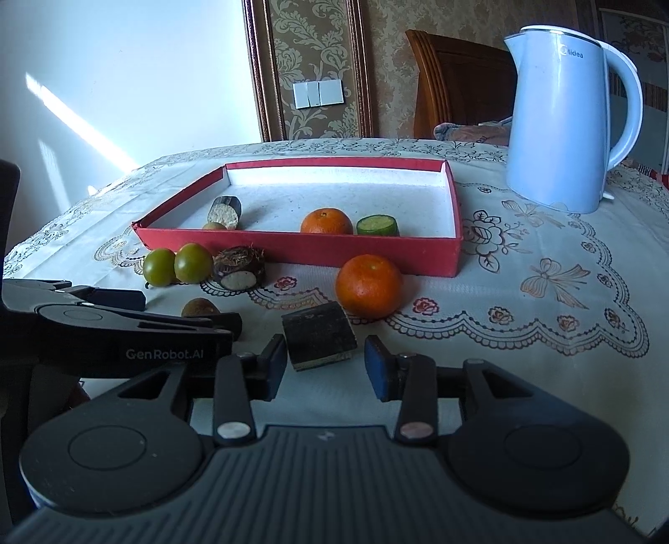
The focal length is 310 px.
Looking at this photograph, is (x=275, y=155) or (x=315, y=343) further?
(x=275, y=155)

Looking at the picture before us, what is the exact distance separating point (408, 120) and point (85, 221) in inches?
46.84

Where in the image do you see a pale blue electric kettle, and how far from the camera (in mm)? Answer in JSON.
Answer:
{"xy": [560, 121], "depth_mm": 258}

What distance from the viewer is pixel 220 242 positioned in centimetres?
25.8

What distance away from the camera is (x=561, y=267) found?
0.685 feet

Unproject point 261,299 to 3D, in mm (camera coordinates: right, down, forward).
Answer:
(-46, 26, 225)

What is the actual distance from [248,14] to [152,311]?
95.5 centimetres

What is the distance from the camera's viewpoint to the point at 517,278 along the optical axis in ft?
0.685

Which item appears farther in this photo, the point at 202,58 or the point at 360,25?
the point at 360,25

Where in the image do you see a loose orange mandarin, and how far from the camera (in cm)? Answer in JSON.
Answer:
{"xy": [368, 286], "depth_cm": 18.4}

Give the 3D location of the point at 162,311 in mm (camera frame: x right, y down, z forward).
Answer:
(-129, 37, 223)

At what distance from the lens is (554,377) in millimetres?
133

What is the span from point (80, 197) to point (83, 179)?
6.7 centimetres

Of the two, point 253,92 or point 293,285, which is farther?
point 253,92

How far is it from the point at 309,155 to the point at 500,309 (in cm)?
45.6

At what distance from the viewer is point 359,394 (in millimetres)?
151

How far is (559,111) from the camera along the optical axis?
0.832ft

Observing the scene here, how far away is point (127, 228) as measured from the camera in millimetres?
379

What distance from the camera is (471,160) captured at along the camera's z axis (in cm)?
45.7
